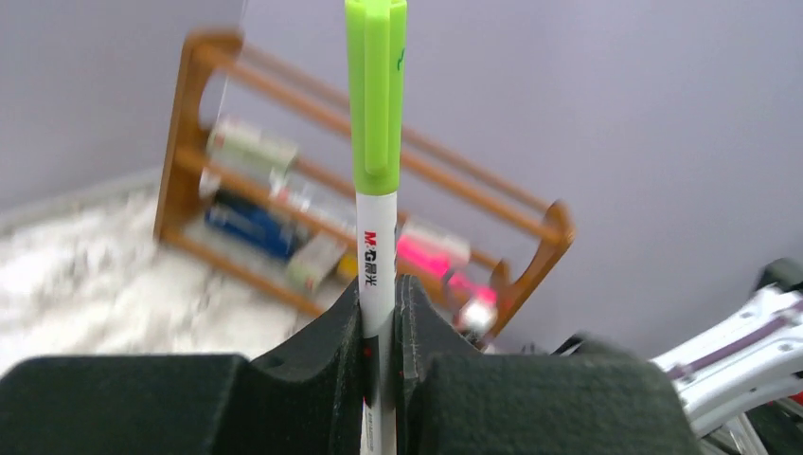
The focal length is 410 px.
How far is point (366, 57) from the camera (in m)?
0.08
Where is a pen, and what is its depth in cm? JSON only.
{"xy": [375, 104], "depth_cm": 8.5}
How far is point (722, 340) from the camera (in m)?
0.35
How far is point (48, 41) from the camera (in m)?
0.47
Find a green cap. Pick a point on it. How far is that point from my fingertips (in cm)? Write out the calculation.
Where the fingertips would meet: pixel (385, 283), depth ≈ 14.9 cm
Green cap: pixel (372, 70), depth ≈ 8.2 cm
Forward = object depth - fingertip depth = 8.2 - 14.9 = -6.7 cm
Right of the fingertips ≈ 0.1 cm
Down from the fingertips ≈ -5.1 cm
Straight-line distance = √(forward² + right² + down²) = √((-6.7)² + 0.1² + (-5.1)²) = 8.4 cm
